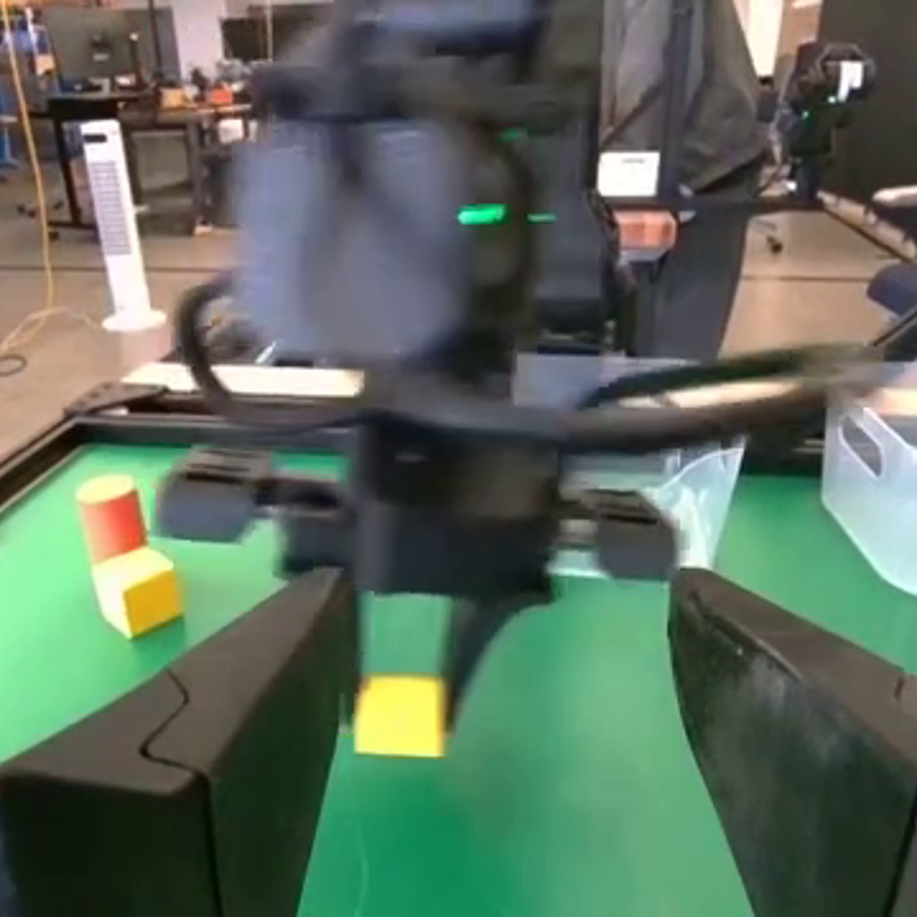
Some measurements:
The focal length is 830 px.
<question>How much approach distance remains between the fingertips and the yellow block at 143,594?
(A) 37.1 cm
(B) 18.4 cm
(C) 26.1 cm
(D) 12.9 cm</question>
<answer>C</answer>
<question>how much distance between gripper fingers and the red cylinder at 110,518
(A) 9.0 cm
(B) 22.3 cm
(C) 14.2 cm
(D) 35.1 cm</question>
<answer>D</answer>
<question>Looking at the image, is the yellow block at 143,594 situated on the gripper's left or right?
(A) right
(B) left</question>
<answer>B</answer>
